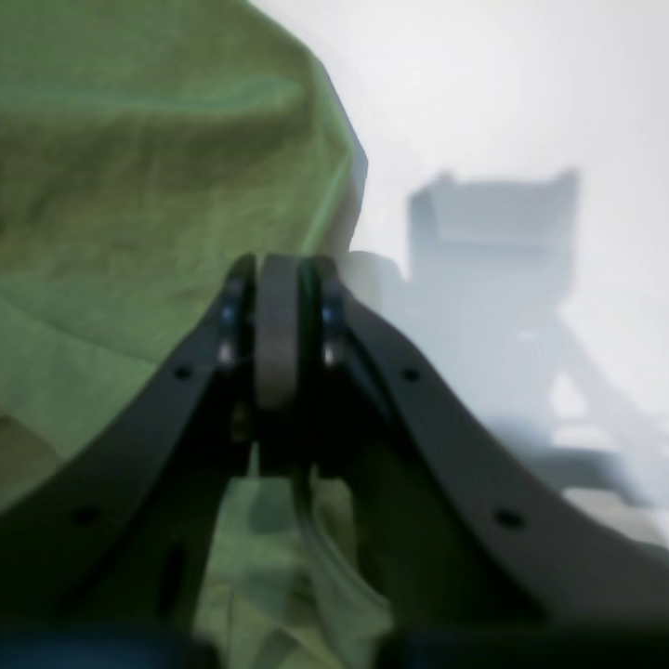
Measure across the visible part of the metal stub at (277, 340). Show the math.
Actual size: about 2.9 cm
Edges: (277, 255), (277, 412)
Size in pixels = 412 - 255 = 157 px
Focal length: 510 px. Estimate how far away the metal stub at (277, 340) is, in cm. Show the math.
Depth = focal length * actual size / size in pixels = 510 * 2.9 / 157 = 9.4 cm
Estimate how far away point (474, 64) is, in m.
0.126
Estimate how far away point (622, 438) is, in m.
0.147
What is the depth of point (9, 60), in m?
0.157
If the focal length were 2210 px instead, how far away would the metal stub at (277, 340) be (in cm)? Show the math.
Depth = focal length * actual size / size in pixels = 2210 * 2.9 / 157 = 40.8 cm
